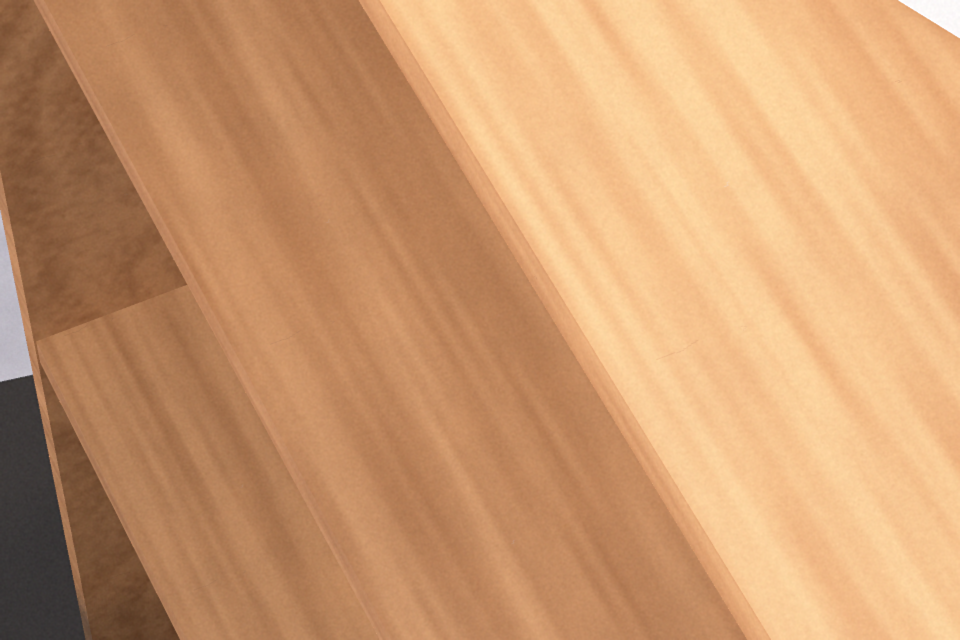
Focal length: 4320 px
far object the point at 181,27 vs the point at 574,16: The point at 181,27.
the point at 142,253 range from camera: 95.0 cm.
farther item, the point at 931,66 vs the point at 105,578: The point at 105,578.
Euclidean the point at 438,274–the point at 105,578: 30.8 cm.
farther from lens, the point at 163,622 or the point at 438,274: The point at 163,622.
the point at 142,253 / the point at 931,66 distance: 43.1 cm.
